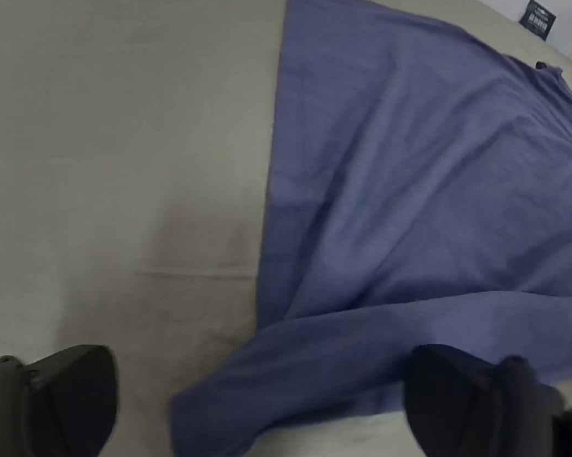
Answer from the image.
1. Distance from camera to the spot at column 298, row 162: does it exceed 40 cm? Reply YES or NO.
NO
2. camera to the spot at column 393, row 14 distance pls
approx. 32.9 cm
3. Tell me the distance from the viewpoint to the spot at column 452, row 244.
approx. 17.5 cm
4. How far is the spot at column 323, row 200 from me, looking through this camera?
approx. 17.0 cm
